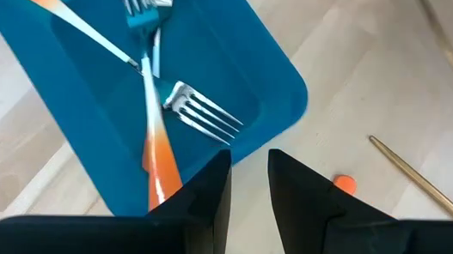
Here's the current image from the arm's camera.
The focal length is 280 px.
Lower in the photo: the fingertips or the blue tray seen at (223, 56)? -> In the photo, the fingertips appear lower than the blue tray seen at (223, 56).
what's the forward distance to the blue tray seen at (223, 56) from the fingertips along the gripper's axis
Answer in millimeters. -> Approx. 131 mm.
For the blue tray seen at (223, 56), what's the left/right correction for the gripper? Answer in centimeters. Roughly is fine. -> Best guess: 1 cm to the left.
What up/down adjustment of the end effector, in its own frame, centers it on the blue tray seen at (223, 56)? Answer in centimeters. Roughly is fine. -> Shift 2 cm up.
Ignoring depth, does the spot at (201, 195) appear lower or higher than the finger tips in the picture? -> The spot at (201, 195) is lower in the picture.
